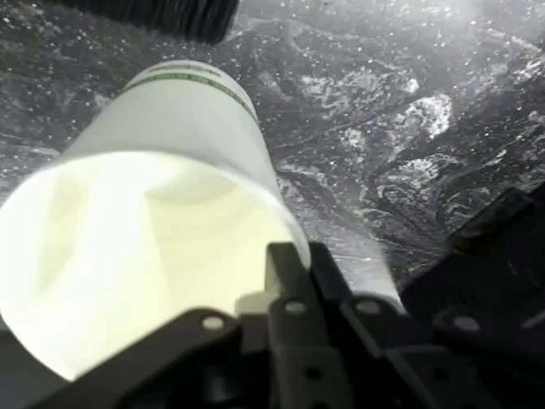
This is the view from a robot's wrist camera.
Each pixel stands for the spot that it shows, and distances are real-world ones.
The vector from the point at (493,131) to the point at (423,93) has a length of 7.7 centimeters.
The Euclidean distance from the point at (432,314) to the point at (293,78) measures 29.1 centimeters.
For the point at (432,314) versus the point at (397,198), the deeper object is the point at (432,314).
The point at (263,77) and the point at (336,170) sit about 10.9 centimeters from each other.
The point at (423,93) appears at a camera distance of 39.9 centimeters.
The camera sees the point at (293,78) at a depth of 36.3 centimeters.
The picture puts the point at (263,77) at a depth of 35.6 centimeters.
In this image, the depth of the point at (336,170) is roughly 43.8 centimeters.
